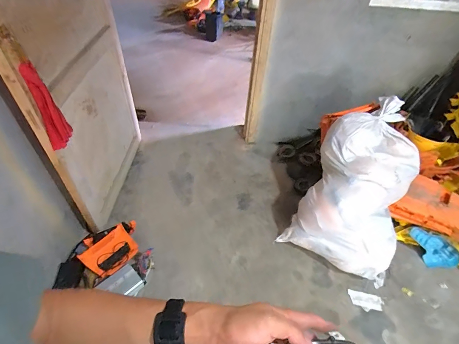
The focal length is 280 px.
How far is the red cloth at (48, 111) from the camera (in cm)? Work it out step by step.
Endpoints: (28, 61), (66, 146)
True size ≈ 32.3 cm
Apparent size = √((66 − 28)² + (146 − 61)²) = 93 px
Distance = focal length × true size / apparent size = 280 × 32.3 / 93 = 97.2 cm
